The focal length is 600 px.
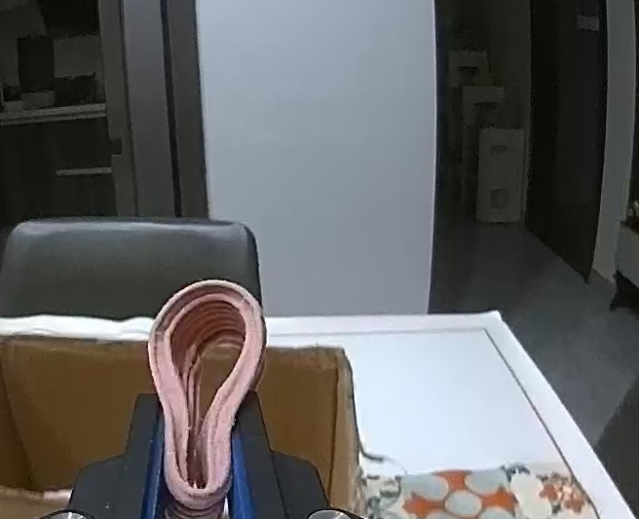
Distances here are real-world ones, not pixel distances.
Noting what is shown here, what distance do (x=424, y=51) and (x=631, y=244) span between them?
4.634 feet

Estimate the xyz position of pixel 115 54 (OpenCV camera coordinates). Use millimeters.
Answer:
(-569, -597, 1587)

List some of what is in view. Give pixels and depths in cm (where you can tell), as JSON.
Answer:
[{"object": "table", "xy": [420, 393], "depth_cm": 57.4}, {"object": "box", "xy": [9, 437], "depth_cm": 35.7}, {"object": "folded pink band", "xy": [207, 360]}]

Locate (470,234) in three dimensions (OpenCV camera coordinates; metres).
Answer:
(0.889, -0.143, 3.435)

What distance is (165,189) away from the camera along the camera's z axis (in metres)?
1.603

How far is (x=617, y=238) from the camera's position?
2.425 meters

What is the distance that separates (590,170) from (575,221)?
0.322 metres

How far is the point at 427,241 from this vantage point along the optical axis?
1.568 meters

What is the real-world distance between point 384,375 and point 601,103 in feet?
8.103

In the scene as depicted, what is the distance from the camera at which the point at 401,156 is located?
4.888 feet

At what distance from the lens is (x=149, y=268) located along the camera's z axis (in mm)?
748

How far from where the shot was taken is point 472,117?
3619 mm

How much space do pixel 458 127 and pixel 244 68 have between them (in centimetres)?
252.7

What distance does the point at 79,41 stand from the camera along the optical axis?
10.921 ft

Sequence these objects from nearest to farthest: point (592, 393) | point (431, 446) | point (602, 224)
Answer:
point (431, 446) < point (592, 393) < point (602, 224)

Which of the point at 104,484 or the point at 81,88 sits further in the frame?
the point at 81,88

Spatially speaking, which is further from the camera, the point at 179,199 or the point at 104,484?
the point at 179,199

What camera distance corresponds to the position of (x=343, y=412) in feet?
0.997
